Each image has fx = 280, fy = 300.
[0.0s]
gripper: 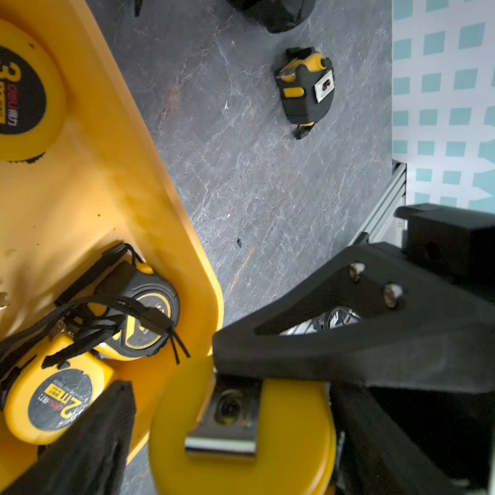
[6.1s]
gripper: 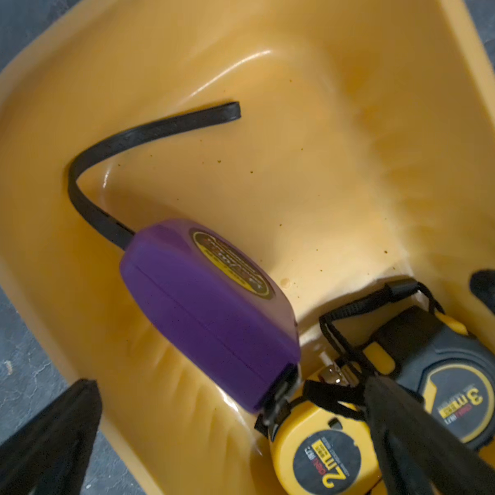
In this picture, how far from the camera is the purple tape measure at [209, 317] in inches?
3.5 in

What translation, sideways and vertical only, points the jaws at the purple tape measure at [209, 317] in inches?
0.2 in left / 1.1 in up

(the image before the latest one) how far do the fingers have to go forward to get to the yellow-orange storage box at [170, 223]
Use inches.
4.1 in

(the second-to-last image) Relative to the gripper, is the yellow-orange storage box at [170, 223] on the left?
yes

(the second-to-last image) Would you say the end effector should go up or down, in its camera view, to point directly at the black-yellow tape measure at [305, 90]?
up

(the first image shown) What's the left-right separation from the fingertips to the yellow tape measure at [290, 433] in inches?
0.7 in right

